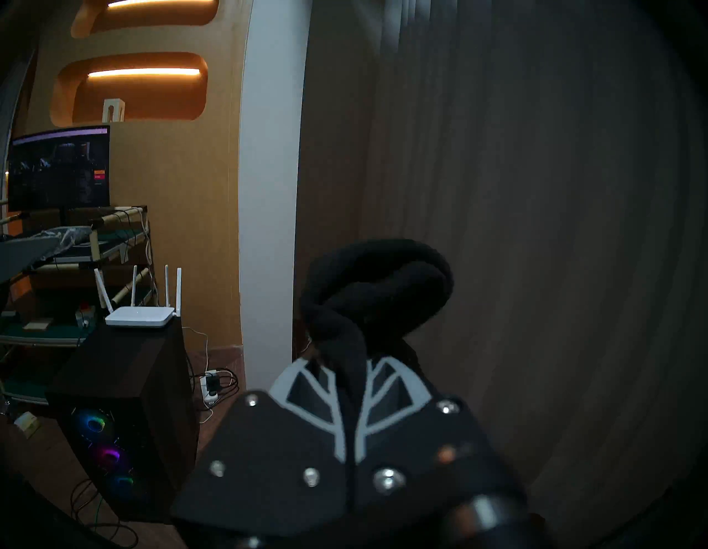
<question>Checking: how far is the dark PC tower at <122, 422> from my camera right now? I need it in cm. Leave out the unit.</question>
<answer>51.6</answer>
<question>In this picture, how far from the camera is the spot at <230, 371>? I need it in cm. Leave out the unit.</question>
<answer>145.9</answer>
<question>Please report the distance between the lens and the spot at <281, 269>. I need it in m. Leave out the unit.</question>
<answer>1.058</answer>
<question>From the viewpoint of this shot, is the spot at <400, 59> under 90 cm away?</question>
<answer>nope</answer>
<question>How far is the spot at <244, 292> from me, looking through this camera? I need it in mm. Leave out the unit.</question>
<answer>1031</answer>
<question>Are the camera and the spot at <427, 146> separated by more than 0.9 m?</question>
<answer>yep</answer>
